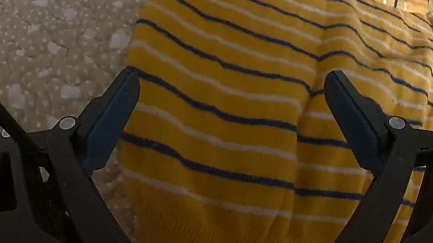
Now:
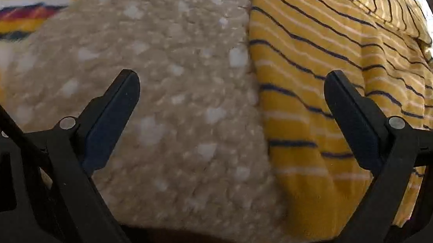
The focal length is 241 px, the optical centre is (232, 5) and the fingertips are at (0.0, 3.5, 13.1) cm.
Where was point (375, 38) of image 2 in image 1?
[344, 17]
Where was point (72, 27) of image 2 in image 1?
out of view
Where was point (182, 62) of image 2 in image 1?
[61, 42]
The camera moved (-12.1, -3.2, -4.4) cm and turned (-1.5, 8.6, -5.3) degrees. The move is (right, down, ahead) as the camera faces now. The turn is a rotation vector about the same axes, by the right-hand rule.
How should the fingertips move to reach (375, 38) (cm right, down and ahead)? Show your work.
Match in image 1: (344, 17)
Lens distortion: too large to triangulate
Depth ≈ 29.6 cm
Right of the camera ≈ 20.2 cm
Down from the camera ≈ 4.7 cm
Offset = (right, down, depth) − fingertips = (20.2, 4.7, 29.6) − (0.0, 3.5, 13.1) = (20.2, 1.2, 16.5) cm
Would the fingertips close on that exact spot? no
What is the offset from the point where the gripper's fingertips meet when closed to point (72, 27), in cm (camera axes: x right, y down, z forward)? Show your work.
Match in image 1: out of view, so can't triangulate
Depth ≈ 14.7 cm
Right of the camera ≈ -11.7 cm
Down from the camera ≈ 1.6 cm
Offset = (right, down, depth) − fingertips = (-11.7, 1.6, 14.7) − (0.0, 3.5, 13.1) = (-11.7, -1.9, 1.6) cm
Would the fingertips close on that exact spot? no
